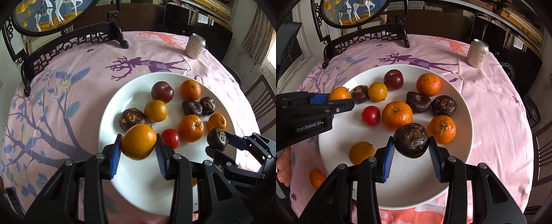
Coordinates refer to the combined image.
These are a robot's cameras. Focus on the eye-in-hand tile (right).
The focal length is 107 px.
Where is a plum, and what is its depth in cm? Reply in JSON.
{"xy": [393, 79], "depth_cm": 18.4}
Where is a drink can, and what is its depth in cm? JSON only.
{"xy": [477, 53], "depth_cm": 24.2}
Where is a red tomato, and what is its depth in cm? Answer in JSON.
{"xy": [370, 115], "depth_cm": 15.0}
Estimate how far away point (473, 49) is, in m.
0.25
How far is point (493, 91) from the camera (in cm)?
21.5
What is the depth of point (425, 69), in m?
0.21
